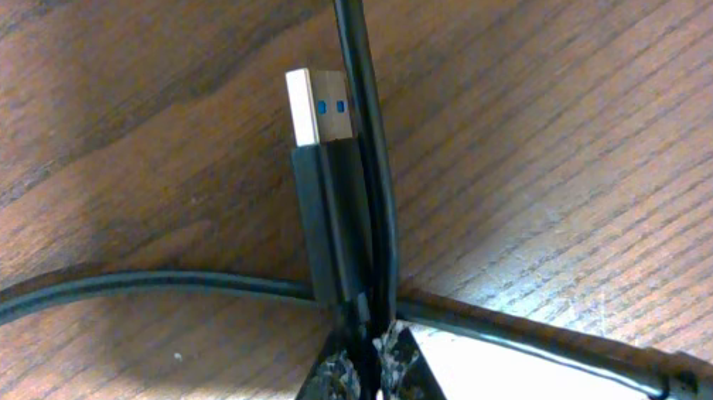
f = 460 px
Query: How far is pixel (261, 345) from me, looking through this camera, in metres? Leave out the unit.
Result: 0.097
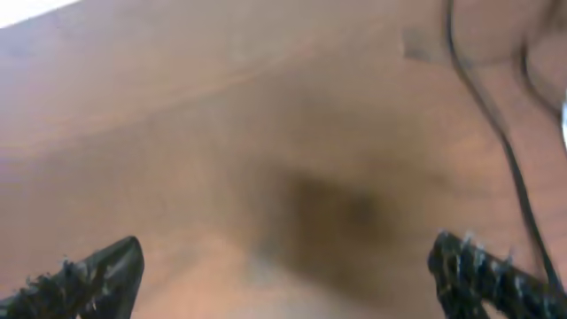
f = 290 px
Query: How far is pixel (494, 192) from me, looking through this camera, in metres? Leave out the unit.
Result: 0.226
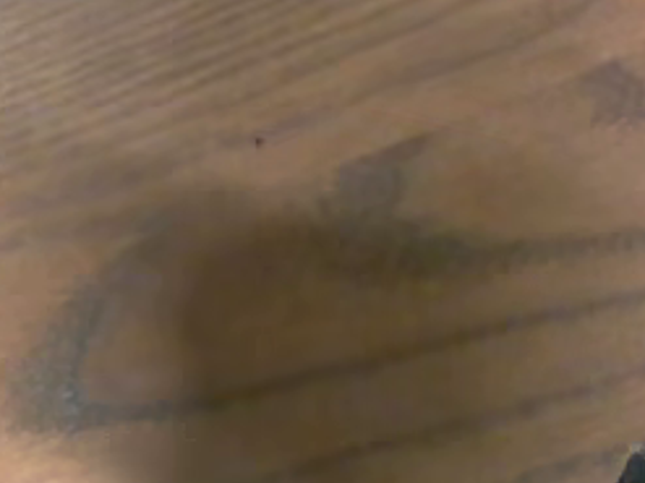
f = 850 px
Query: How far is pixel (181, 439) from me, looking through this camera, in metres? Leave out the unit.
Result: 0.211
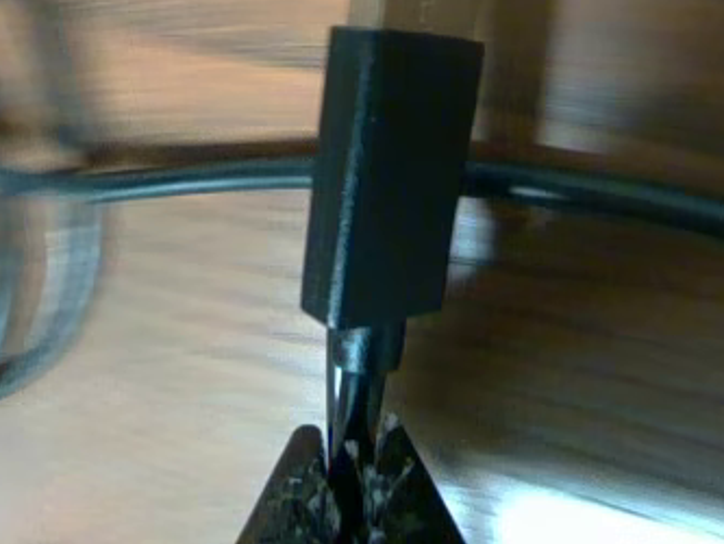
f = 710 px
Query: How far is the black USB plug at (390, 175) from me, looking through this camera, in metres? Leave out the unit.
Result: 0.068
